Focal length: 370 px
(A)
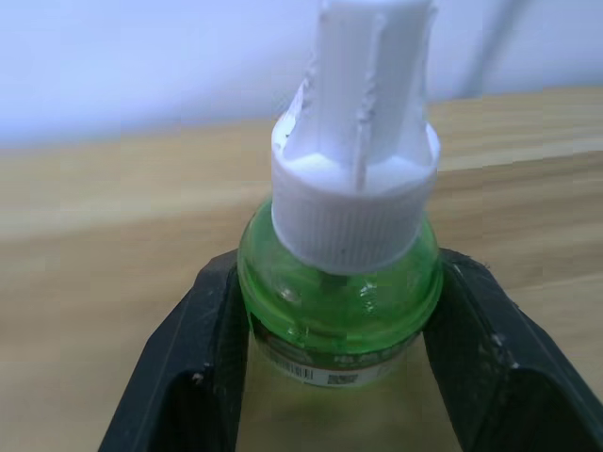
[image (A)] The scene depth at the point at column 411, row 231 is 6 centimeters.
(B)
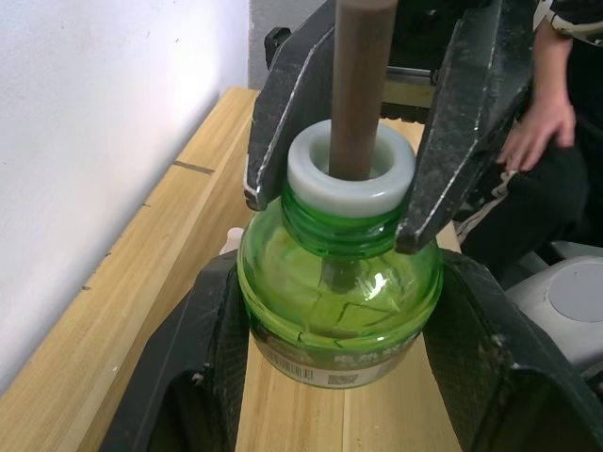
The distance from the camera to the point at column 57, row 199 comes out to 24 centimeters.
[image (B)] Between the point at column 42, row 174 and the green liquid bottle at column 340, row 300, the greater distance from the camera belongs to the point at column 42, row 174.
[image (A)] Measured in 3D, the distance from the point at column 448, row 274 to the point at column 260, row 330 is 4 centimeters.
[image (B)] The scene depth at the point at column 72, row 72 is 24 centimeters.
